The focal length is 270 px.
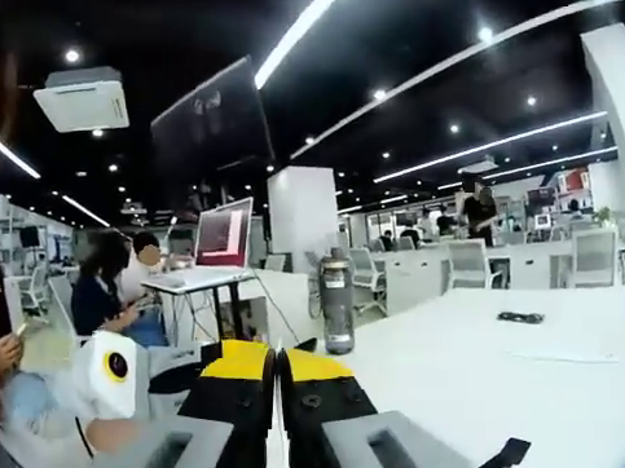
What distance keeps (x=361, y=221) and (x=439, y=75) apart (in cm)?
333.2

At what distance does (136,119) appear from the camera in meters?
2.683

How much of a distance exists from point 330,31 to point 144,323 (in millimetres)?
2774

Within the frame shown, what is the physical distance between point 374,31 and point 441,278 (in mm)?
2446

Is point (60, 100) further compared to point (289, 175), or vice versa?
point (289, 175)

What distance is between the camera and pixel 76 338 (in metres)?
1.010

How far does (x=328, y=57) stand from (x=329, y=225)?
298.0 centimetres

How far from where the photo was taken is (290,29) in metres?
1.626

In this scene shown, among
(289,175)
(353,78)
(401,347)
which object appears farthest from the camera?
(289,175)

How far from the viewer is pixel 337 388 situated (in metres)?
0.080

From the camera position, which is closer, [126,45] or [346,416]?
[346,416]

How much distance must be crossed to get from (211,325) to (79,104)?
8.067 ft

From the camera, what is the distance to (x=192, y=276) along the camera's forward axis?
2.749 feet

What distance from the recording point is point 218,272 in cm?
84.8

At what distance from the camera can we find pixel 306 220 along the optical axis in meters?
4.738

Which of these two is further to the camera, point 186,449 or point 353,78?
point 353,78

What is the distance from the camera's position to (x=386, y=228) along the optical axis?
5.425 meters

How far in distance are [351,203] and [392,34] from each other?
3651 millimetres

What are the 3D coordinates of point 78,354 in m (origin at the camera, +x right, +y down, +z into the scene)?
(-0.191, 0.105, 0.149)

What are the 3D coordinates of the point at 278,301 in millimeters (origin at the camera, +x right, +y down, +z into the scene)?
(-272, 565, 2212)

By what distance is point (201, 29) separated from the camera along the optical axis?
1.643m

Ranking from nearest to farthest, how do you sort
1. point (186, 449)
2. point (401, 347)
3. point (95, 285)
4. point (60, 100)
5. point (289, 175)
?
point (186, 449), point (401, 347), point (95, 285), point (60, 100), point (289, 175)

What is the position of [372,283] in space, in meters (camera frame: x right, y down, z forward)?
(0.748, 0.614, 3.315)
